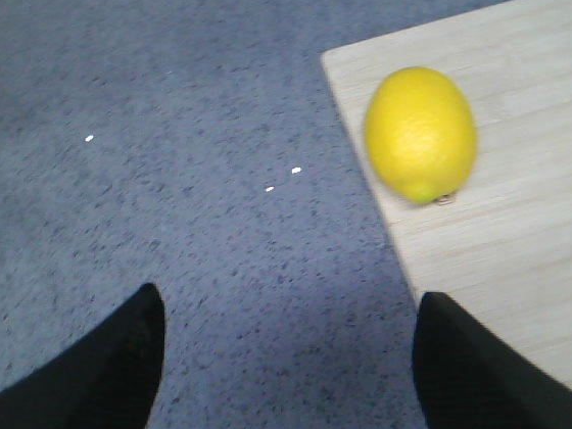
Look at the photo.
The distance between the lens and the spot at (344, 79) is 36.5 cm.
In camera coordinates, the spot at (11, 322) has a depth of 33.6 cm.
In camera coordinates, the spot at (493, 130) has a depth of 33.8 cm.
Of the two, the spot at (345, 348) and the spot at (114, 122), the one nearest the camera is the spot at (345, 348).
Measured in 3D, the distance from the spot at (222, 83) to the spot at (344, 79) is 10.0 cm.
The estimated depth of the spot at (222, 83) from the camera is 39.7 cm.
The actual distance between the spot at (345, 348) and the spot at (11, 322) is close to 21.5 cm.
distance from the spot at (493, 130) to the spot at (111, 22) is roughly 32.6 cm
